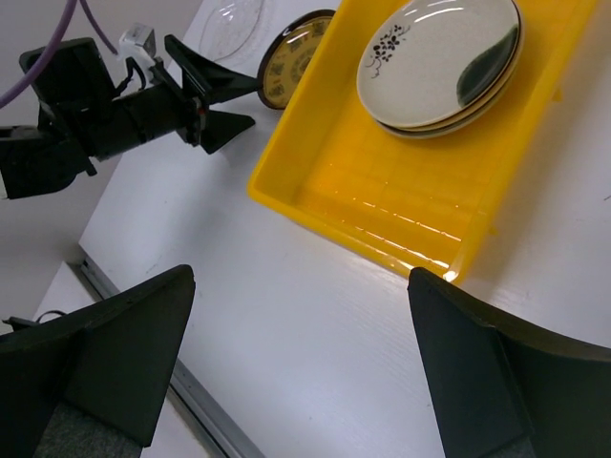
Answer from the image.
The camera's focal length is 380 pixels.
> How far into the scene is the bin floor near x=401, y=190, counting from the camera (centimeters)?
37.1
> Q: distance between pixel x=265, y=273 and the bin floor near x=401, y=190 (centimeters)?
18.2
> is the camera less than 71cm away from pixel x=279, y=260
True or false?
True.
